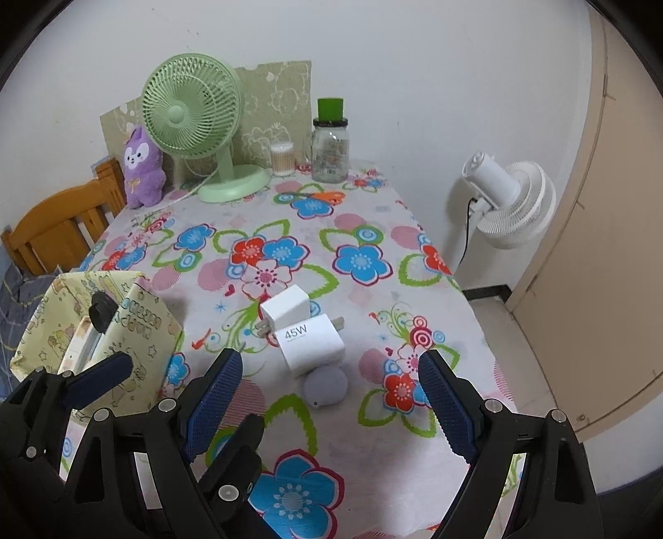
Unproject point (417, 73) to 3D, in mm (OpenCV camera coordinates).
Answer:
(225, -537, 456)

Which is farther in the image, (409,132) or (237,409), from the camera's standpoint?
(409,132)

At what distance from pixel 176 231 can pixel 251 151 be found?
305mm

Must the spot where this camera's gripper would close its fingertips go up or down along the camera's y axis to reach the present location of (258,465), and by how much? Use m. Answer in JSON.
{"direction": "down", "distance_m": 0.035}

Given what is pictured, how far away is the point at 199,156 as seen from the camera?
0.40 meters

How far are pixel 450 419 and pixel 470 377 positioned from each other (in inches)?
7.54

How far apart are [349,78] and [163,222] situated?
0.54m

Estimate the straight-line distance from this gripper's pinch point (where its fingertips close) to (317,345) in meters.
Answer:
0.11

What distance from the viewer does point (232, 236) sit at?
1.301 ft

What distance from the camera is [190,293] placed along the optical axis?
31.0 cm

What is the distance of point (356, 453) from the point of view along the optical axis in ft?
0.60

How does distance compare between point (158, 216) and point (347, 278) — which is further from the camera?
point (158, 216)

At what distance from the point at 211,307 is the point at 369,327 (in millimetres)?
193

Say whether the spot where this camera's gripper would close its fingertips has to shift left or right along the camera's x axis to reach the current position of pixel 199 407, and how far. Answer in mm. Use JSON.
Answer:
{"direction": "left", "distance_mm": 45}

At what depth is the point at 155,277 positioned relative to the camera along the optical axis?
33.0 cm

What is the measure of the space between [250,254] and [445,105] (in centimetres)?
64.6

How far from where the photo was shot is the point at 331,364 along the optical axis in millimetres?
245

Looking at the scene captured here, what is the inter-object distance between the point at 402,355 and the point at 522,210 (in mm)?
541

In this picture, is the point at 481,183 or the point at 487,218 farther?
the point at 487,218

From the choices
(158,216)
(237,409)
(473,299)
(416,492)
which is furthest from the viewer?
(473,299)

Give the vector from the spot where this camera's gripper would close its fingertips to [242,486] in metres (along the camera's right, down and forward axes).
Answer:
(-0.032, 0.034, -0.065)

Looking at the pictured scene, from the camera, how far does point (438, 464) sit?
6.67 inches

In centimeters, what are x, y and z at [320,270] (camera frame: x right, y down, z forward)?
(-1.2, -1.7, 33.7)

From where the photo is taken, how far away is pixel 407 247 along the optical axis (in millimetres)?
374

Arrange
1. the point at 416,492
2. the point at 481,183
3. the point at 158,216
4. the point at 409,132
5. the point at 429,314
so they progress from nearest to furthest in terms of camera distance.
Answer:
the point at 416,492, the point at 429,314, the point at 158,216, the point at 481,183, the point at 409,132

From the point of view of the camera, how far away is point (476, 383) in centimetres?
22.2

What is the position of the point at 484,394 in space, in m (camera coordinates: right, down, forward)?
(0.162, 0.115, 0.212)
